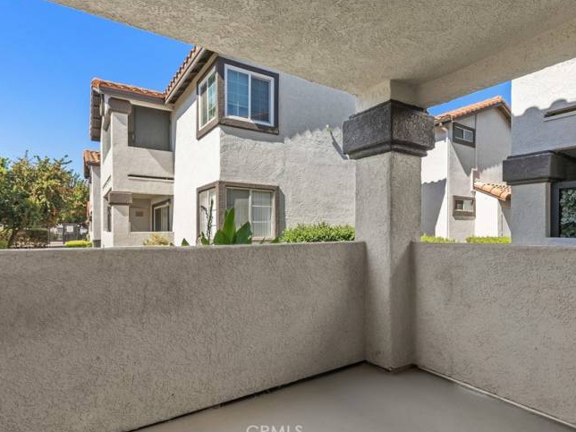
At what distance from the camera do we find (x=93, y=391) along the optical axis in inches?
84.7

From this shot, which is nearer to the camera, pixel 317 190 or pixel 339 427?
pixel 339 427

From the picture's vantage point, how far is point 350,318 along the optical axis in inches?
132

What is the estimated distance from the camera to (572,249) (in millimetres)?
2289

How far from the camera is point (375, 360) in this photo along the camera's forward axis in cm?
335

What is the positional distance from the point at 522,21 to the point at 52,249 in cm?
367

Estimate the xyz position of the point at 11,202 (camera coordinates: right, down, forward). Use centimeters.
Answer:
(-1563, -76, 1816)

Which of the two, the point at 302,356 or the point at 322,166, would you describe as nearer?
the point at 302,356

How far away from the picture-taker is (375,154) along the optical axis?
3408 mm

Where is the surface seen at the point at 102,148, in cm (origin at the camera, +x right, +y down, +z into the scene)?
(-775, -280, 1341)

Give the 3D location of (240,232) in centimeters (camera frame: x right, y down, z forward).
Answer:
(-56, 20, 375)

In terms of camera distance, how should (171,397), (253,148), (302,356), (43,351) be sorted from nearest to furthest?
(43,351), (171,397), (302,356), (253,148)

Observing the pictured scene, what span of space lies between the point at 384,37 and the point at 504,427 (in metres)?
3.08

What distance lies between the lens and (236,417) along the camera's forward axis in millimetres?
2468

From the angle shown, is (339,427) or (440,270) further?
(440,270)

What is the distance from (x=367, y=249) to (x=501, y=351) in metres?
1.45

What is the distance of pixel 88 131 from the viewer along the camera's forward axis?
1488cm

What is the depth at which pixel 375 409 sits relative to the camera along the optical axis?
2.56 m

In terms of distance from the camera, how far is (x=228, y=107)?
27.1ft

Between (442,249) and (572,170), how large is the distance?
18.2 ft

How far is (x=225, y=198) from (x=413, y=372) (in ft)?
19.7

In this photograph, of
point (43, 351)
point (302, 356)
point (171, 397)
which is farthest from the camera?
point (302, 356)

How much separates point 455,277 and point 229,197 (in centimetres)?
619
